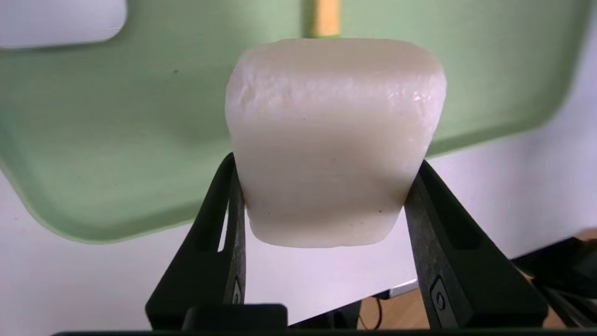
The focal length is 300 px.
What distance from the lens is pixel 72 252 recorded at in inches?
7.29

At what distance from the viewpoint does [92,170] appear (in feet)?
0.552

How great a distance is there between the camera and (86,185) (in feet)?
0.559

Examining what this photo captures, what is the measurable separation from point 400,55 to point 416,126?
0.064 feet

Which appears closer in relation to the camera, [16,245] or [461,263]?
[461,263]

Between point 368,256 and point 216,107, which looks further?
point 368,256

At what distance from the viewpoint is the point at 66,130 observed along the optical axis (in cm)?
15.7

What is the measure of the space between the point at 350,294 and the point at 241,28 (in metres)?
0.241

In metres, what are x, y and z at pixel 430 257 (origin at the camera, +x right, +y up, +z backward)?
(0.037, -0.025, -0.082)

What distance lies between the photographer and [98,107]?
0.517 feet

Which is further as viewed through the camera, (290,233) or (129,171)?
(129,171)

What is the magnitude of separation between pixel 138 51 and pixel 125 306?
174mm

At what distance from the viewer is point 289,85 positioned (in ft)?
0.257

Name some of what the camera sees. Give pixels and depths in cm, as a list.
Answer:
- green tray (93, 140): 16.3 cm
- white soap-like block (333, 140): 8.6 cm

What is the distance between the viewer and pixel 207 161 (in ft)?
0.614

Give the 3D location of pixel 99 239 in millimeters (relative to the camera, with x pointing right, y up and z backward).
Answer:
(-116, -43, -176)

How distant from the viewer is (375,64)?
0.260ft

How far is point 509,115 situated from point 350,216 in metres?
0.227
